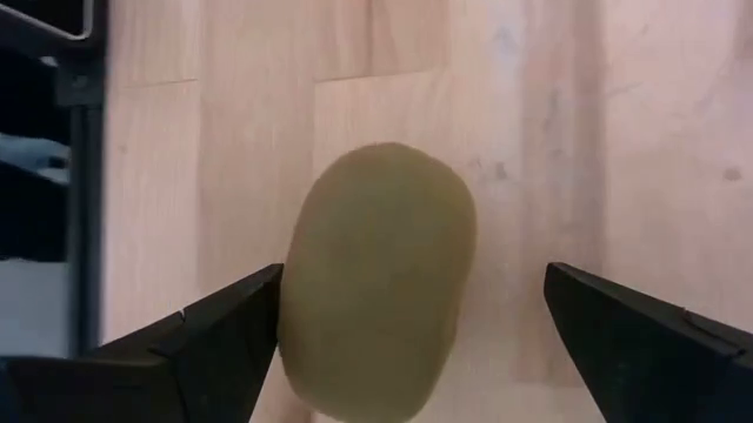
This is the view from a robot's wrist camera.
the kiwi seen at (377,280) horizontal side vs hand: left
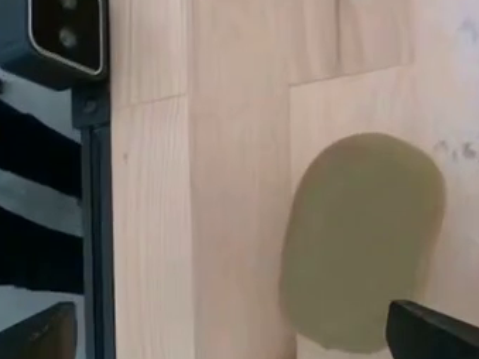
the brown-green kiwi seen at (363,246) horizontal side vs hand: right
